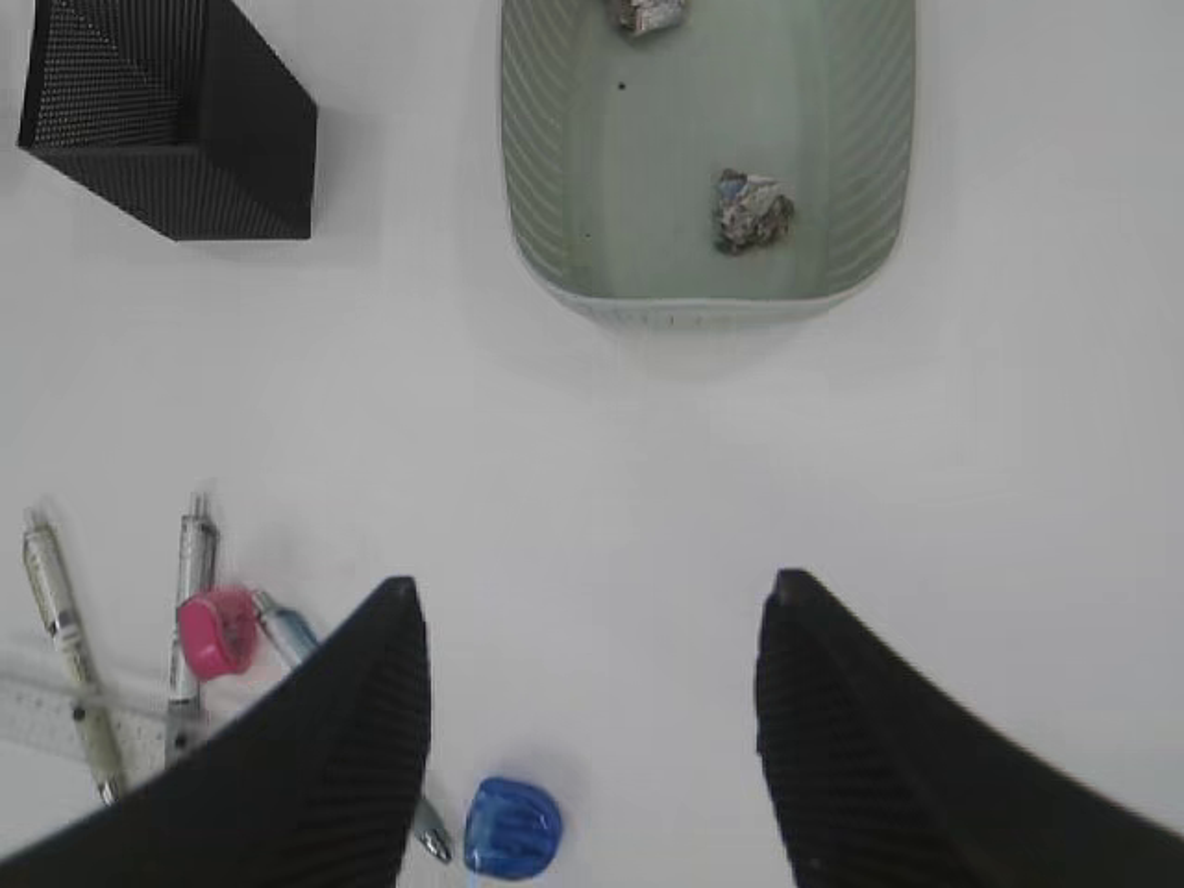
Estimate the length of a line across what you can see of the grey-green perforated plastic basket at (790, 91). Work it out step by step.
Real size ≈ 15.5 cm
Edges: (504, 161), (909, 161)
Apparent size = 909 - 504 = 405 px
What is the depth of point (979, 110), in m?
0.42
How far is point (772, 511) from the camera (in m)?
0.41
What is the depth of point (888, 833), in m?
0.07
